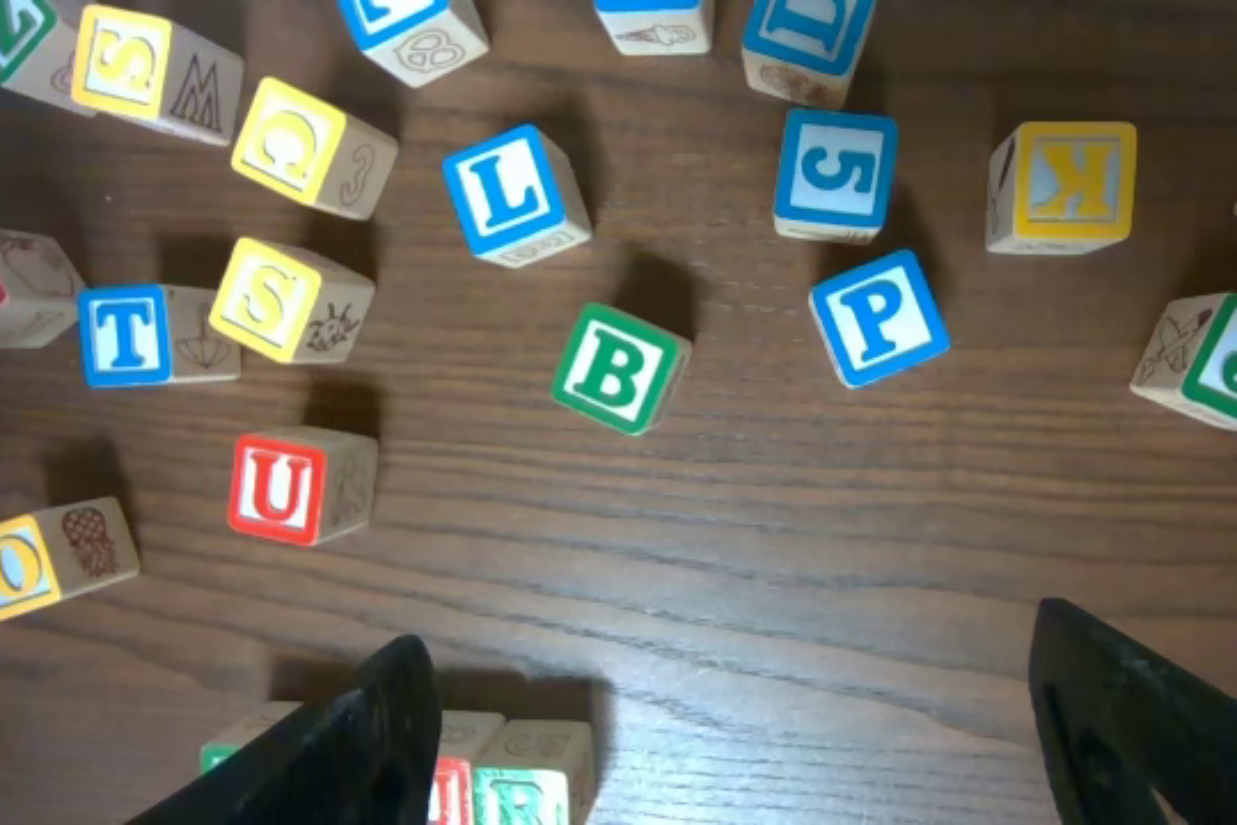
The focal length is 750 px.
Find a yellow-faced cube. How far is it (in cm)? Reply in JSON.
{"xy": [312, 152], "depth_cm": 21.8}
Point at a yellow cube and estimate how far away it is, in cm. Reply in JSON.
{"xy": [154, 76], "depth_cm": 22.2}
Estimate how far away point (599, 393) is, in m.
0.213
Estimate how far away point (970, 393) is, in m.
0.230
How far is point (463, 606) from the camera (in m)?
0.254
